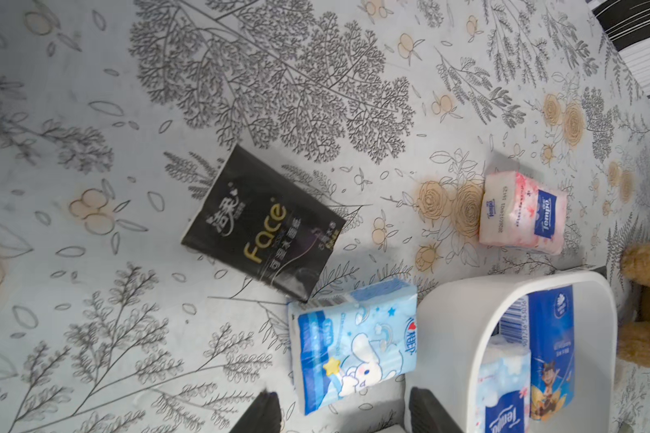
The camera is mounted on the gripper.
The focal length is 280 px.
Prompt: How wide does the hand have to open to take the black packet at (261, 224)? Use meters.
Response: 0.061 meters

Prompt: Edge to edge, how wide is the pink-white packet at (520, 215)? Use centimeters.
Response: 4.9 centimeters

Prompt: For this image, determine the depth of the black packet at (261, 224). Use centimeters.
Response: 12.2 centimeters

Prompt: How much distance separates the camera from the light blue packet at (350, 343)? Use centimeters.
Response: 14.3 centimeters

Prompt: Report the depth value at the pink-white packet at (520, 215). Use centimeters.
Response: 20.2 centimeters

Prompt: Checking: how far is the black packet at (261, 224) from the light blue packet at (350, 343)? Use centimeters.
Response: 7.2 centimeters

